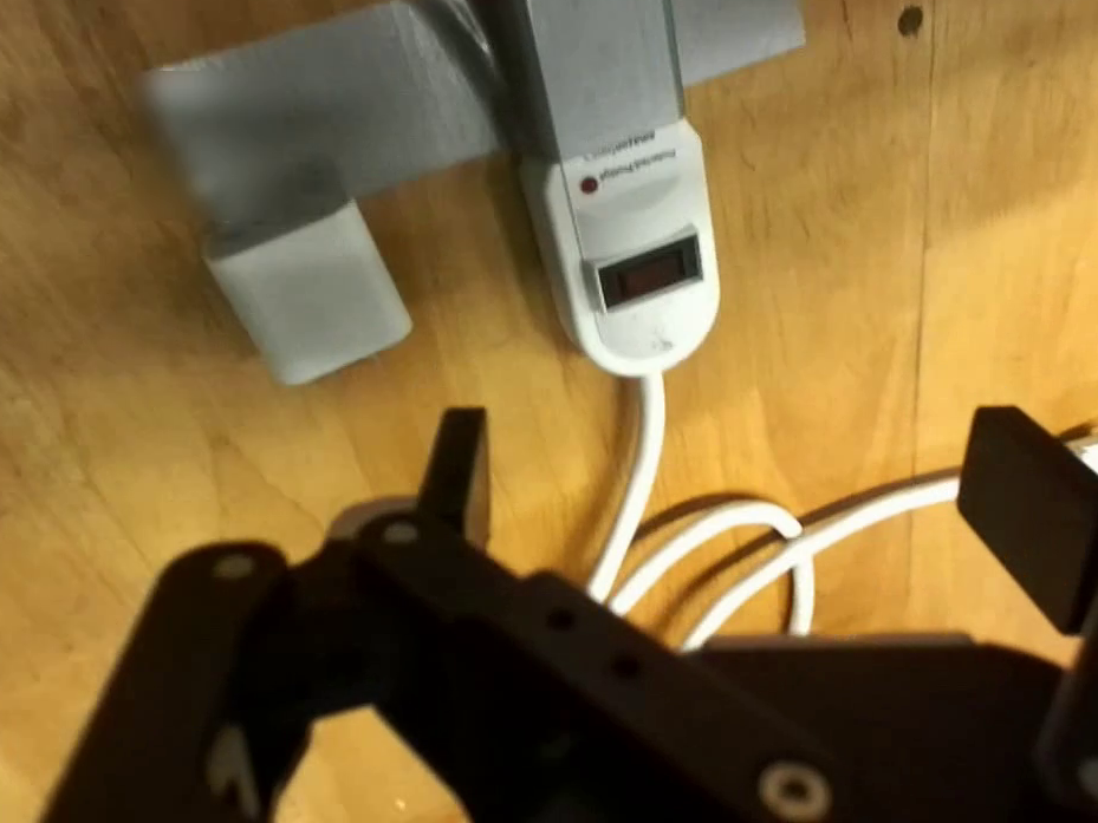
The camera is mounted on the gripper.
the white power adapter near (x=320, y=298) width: 41 mm
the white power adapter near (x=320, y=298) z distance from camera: 233 mm
